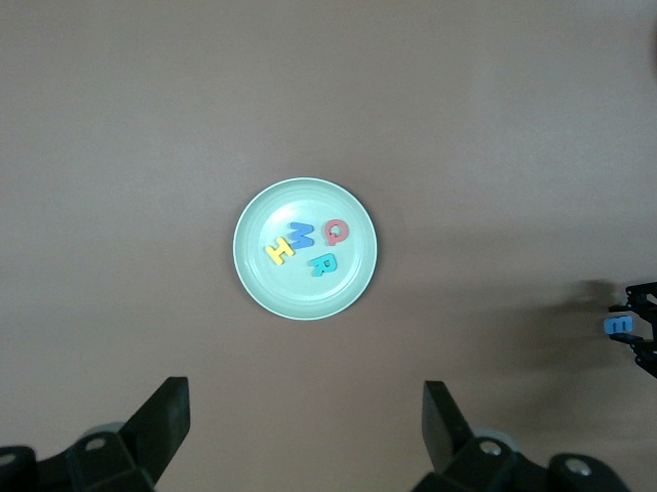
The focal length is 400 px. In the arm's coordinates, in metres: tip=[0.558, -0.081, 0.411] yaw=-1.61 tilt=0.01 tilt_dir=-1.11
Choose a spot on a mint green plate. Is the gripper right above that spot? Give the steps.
Mint green plate: pixel (318, 281)
Where the gripper would land: (323, 269)
Error right in the picture ≈ -0.007 m
Error up in the picture ≈ -0.017 m
Picture right, in the arm's axes = (cos(yaw), sin(yaw)) = (cos(-1.61), sin(-1.61)) = (-0.039, -0.999)
Picture up, in the arm's axes = (-sin(yaw), cos(yaw)) = (0.999, -0.039)
Move = error right · picture right + error up · picture up = -0.007 · (-0.039, -0.999) + (-0.017) · (0.999, -0.039) = (-0.017, 0.008) m
Target = tip + move = (0.558, -0.081) + (-0.017, 0.008) = (0.541, -0.073) m
Length of the move = √((-0.017)² + 0.008²) = 0.019 m
Lined up (within 0.02 m)? 0.019 < 0.02, so yes
